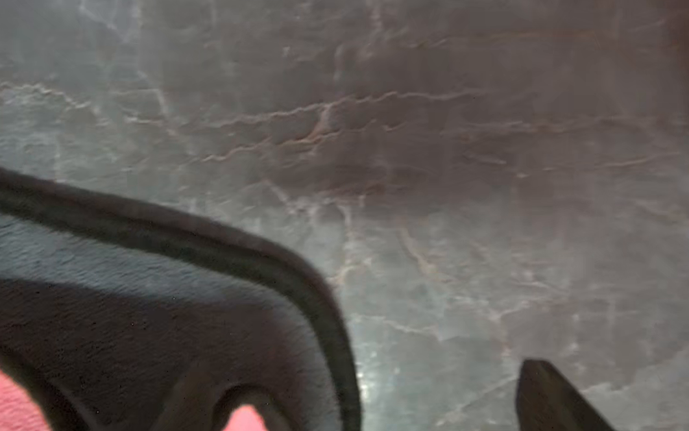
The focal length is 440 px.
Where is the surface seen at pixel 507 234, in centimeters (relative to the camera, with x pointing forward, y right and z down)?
(16.4, 6.1, 0.6)

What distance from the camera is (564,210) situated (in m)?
0.16

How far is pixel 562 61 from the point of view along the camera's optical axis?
15.2 centimetres

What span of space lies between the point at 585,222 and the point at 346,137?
0.318 feet

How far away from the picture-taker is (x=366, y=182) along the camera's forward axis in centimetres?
15.5

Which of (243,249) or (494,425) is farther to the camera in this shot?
(494,425)

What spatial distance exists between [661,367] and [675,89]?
103 mm

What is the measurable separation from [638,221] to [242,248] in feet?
0.49

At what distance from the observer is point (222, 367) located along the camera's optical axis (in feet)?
0.54

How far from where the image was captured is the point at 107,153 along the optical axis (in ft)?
0.48

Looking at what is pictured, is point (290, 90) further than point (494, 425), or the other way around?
point (494, 425)

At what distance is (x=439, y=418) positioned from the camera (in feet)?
0.58

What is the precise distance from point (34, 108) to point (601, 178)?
0.20 metres

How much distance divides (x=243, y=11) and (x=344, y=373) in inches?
4.90

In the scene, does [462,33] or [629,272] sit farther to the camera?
[629,272]

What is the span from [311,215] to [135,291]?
0.06 metres

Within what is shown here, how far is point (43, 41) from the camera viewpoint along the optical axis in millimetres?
136

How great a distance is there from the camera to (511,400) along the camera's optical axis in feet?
0.58

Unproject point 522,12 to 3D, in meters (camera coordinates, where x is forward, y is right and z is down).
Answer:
(0.147, 0.065, -0.069)

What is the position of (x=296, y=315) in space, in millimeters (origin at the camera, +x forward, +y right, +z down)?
(163, -17, 32)

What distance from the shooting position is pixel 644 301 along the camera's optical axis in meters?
0.17
